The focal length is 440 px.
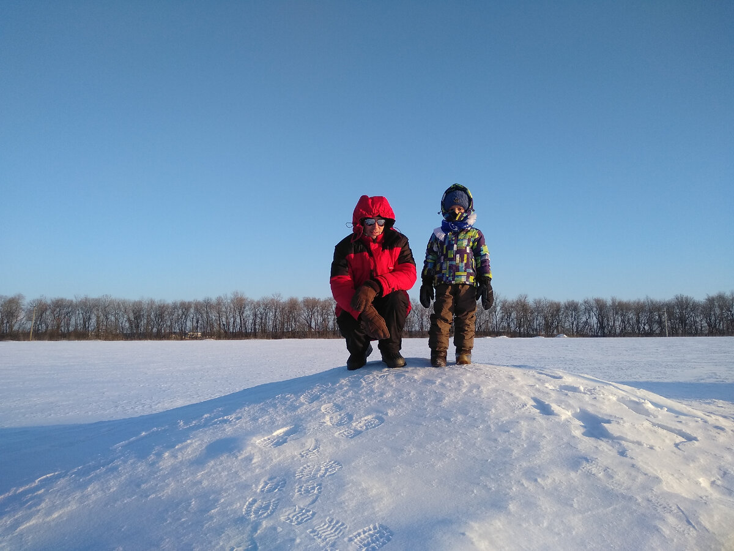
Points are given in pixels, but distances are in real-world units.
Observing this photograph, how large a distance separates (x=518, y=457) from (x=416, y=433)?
491mm

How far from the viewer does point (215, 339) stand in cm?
4775

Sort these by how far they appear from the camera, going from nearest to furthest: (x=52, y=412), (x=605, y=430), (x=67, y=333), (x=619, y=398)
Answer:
(x=605, y=430) < (x=619, y=398) < (x=52, y=412) < (x=67, y=333)

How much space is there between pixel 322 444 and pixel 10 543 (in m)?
1.25

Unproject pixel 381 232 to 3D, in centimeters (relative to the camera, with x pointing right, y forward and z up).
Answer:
(11, 343, 34)

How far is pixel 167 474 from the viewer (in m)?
2.00

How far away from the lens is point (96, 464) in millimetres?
2268

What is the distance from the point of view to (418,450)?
2049mm

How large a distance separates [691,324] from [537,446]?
7536 centimetres

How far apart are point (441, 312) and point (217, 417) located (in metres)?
1.83

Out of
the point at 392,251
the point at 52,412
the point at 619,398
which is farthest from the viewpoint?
the point at 52,412

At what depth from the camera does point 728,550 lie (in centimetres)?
150

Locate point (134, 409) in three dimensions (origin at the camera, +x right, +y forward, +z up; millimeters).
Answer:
(-3036, 5773, -1748)

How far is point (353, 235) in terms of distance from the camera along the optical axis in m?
3.42

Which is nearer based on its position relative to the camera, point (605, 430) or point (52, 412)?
point (605, 430)

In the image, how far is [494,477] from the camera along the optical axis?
1802 millimetres

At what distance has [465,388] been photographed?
2658 millimetres

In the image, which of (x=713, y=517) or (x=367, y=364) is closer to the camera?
(x=713, y=517)

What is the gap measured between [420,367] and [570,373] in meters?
1.16

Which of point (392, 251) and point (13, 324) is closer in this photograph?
point (392, 251)

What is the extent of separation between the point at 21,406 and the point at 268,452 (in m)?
5.98

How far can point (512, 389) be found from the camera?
2.66 metres

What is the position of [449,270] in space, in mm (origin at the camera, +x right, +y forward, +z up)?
(669, 3562, 42)
